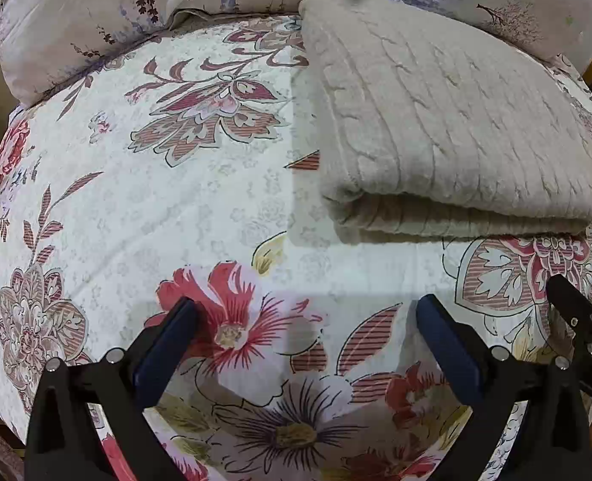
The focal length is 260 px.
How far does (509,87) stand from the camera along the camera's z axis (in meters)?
0.10

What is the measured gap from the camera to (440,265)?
0.11 meters

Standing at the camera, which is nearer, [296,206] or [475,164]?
[475,164]

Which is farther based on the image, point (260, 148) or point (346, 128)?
point (260, 148)

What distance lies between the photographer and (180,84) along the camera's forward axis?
0.16 meters

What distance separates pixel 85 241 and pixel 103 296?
4.0 cm

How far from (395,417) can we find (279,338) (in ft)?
0.20

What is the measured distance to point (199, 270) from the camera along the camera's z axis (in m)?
0.11

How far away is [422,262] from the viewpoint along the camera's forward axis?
11.0 cm

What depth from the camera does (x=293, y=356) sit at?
0.328 feet

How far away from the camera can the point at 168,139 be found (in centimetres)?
14.2

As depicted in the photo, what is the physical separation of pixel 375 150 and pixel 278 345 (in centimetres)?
8.2

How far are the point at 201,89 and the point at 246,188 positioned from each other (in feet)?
0.33

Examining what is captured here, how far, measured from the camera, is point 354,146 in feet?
0.26

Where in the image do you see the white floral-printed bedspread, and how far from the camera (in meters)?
[181, 204], 0.125 meters

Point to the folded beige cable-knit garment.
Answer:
[450,119]

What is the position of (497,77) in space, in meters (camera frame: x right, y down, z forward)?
(0.118, -0.096, 0.097)

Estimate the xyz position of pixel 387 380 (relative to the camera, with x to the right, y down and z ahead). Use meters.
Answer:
(0.038, 0.059, 0.094)

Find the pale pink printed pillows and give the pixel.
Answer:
[139, 13]

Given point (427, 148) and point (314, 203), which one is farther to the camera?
point (314, 203)
